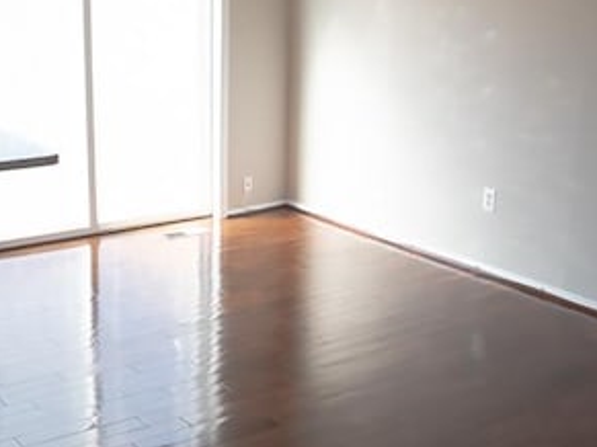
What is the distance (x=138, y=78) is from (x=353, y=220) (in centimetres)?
160

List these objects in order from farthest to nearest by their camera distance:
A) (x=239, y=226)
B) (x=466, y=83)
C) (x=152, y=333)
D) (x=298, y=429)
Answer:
(x=239, y=226) → (x=466, y=83) → (x=152, y=333) → (x=298, y=429)

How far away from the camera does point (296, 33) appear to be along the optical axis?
649 cm

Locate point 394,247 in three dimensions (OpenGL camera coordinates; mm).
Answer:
(564, -138, -5945)

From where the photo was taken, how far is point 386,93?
5.88 metres

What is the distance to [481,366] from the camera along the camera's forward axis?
4.29 m

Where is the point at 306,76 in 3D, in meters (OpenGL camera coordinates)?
(0.05, 0.95, -6.48)

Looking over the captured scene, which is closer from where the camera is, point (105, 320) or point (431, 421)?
point (431, 421)

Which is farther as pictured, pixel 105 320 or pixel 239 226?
pixel 239 226

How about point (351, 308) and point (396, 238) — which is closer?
point (351, 308)

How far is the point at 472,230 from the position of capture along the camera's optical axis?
551cm

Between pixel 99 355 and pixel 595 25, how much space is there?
8.83 feet

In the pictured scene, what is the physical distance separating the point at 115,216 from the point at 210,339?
1978mm

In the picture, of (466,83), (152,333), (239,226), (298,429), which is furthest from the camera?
(239,226)

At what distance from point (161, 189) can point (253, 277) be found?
134 centimetres

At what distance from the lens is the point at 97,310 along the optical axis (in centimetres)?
481

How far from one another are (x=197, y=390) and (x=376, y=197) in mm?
2462

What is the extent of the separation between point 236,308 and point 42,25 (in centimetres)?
207

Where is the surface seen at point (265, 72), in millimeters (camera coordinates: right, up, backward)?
(-215, 981, -6509)

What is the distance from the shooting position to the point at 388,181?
5988 millimetres

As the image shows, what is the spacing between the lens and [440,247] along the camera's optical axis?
5728 mm

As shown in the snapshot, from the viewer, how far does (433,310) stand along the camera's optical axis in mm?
4927

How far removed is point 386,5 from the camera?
5766 mm
